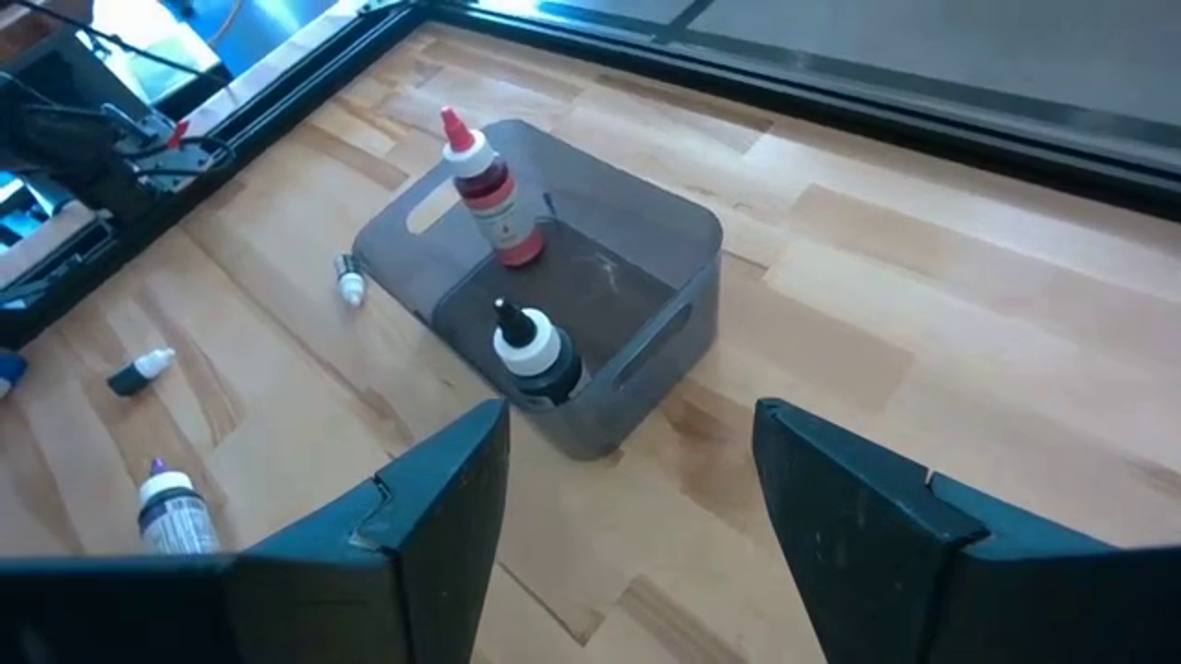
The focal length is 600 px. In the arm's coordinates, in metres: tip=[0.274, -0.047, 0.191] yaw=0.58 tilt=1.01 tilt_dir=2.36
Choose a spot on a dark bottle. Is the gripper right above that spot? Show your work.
Dark bottle: pixel (532, 351)
Spot straight below the gripper: (758, 619)
Error right in the image ≈ -0.072 m
Error up in the image ≈ 0.095 m
Image right, in the arm's axes = (cos(yaw), sin(yaw)) = (cos(0.58), sin(0.58)) = (0.836, 0.548)
Image up, in the arm's axes = (-sin(yaw), cos(yaw)) = (-0.548, 0.836)
Move = error right × image right + error up × image up = -0.072 × (0.836, 0.548) + 0.095 × (-0.548, 0.836) = (-0.112, 0.040) m
Target = tip + move = (0.274, -0.047) + (-0.112, 0.040) = (0.162, -0.007) m
Length of the move = √((-0.112)² + 0.040²) = 0.119 m
Lined up (within 0.02 m)? 0.119 ≥ 0.02, so no
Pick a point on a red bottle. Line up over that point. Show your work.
Red bottle: pixel (484, 185)
Spot straight below the gripper: (758, 619)
Error right in the image ≈ -0.119 m
Error up in the image ≈ 0.233 m
Image right, in the arm's axes = (cos(yaw), sin(yaw)) = (cos(0.58), sin(0.58)) = (0.836, 0.548)
Image up, in the arm's axes = (-sin(yaw), cos(yaw)) = (-0.548, 0.836)
Move = error right × image right + error up × image up = -0.119 × (0.836, 0.548) + 0.233 × (-0.548, 0.836) = (-0.227, 0.130) m
Target = tip + move = (0.274, -0.047) + (-0.227, 0.130) = (0.047, 0.083) m
Length of the move = √((-0.227)² + 0.130²) = 0.262 m
Lined up already (within 0.02 m)? 0.262 ≥ 0.02, so no
